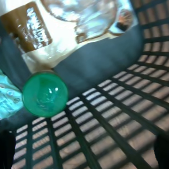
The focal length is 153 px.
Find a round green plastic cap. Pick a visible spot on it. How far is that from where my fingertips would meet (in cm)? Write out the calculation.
Where the fingertips would meet: at (82, 139), depth ≈ 9.5 cm
Round green plastic cap: at (44, 94), depth ≈ 21.8 cm
Ahead = object depth − fingertip depth = 21.8 − 9.5 = 12.3 cm
Right of the fingertips ≈ -5.5 cm
Down from the fingertips ≈ -2.1 cm
Distance = √(ahead² + right² + down²) = √(12.3² + (-5.5)² + (-2.1)²) = 13.6 cm
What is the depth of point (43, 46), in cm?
26.3
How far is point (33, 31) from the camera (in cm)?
25.0
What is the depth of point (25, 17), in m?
0.24
